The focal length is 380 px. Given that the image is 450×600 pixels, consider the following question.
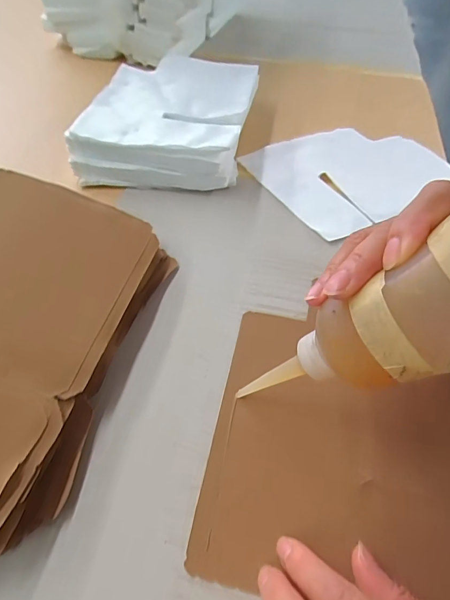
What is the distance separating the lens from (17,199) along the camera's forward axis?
322 mm

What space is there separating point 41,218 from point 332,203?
29.3 cm

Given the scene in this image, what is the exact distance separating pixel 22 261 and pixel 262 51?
732mm

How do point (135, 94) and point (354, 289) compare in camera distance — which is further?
point (135, 94)

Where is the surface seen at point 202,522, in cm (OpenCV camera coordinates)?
(-1.3, 13.3, 22.1)

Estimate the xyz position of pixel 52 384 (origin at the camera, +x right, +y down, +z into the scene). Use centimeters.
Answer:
(-11.1, 5.5, 24.2)

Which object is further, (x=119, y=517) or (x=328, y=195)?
(x=328, y=195)

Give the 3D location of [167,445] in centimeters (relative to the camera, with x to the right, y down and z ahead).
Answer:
(-3.8, 9.7, 24.9)

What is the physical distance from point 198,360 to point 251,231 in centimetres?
16.1

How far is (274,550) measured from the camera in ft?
0.695

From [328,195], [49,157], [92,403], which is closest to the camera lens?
[92,403]

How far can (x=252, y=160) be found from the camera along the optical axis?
0.467m

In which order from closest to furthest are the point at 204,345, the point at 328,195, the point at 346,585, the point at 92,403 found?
the point at 346,585, the point at 92,403, the point at 204,345, the point at 328,195

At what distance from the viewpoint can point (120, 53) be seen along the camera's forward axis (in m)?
0.636

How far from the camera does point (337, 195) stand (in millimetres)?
432

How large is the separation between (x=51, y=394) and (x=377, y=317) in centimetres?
19.8

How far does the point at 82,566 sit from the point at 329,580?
0.443ft

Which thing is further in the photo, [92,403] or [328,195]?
[328,195]

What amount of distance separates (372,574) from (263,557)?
0.058 meters

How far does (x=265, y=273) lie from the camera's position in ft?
1.175

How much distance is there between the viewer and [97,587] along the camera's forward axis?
0.201 m

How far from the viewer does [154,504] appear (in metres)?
0.227

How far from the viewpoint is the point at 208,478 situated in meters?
0.237
